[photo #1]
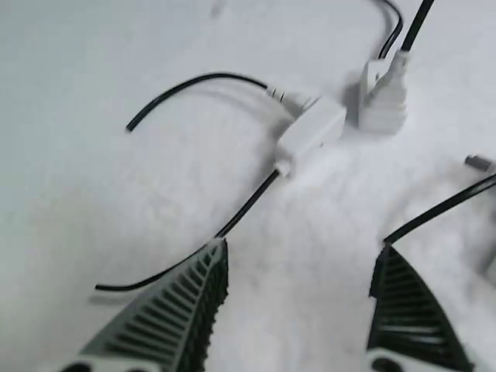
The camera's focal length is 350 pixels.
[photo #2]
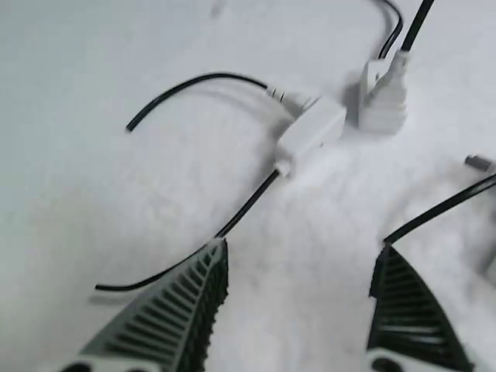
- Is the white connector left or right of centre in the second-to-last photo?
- right
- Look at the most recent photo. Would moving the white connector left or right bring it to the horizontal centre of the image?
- left
